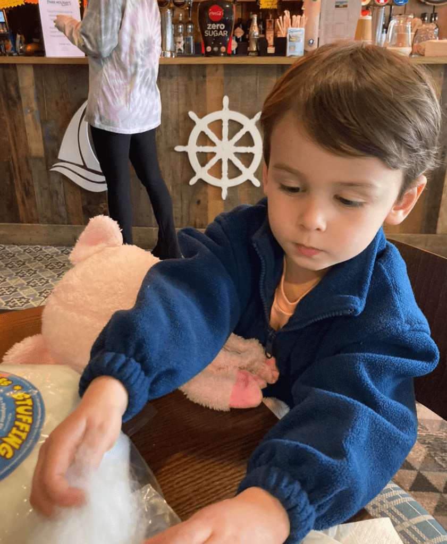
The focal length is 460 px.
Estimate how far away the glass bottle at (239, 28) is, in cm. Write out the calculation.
Edges: (238, 18), (241, 41)
Actual span ~ 15.5 cm
Span in pixels = sqrt((241 - 238)**2 + (41 - 18)**2) = 23 px
Distance from the camera = focal length * actual span / span in pixels = 460 * 15.5 / 23 = 310.0 cm
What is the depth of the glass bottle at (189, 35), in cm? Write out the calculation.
Edges: (189, 20), (189, 54)
Actual span ~ 19.6 cm
Span in pixels = 54 - 20 = 34 px
Distance from the camera = focal length * actual span / span in pixels = 460 * 19.6 / 34 = 265.2 cm
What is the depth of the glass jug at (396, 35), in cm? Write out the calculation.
Edges: (404, 14), (398, 53)
Actual span ~ 19.5 cm
Span in pixels = sqrt((404 - 398)**2 + (53 - 14)**2) = 39 px
Distance from the camera = focal length * actual span / span in pixels = 460 * 19.5 / 39 = 230.0 cm
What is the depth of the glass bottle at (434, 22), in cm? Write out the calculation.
Edges: (435, 12), (437, 38)
Actual span ~ 16.7 cm
Span in pixels = sqrt((437 - 435)**2 + (38 - 12)**2) = 26 px
Distance from the camera = focal length * actual span / span in pixels = 460 * 16.7 / 26 = 295.5 cm
